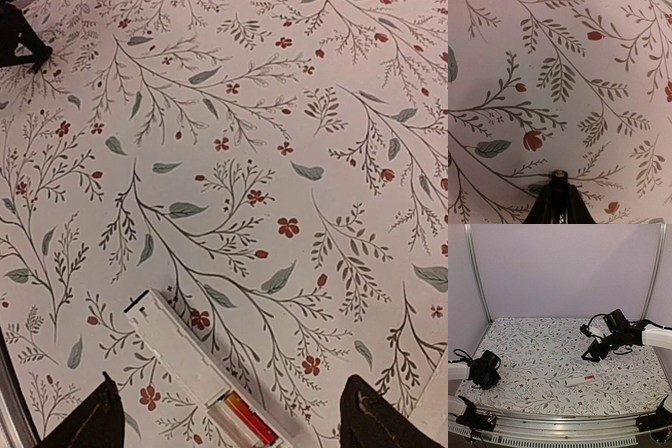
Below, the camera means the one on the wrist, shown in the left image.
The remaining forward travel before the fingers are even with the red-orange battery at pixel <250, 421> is 6 centimetres.
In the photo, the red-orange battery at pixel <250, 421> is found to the right of the gripper.
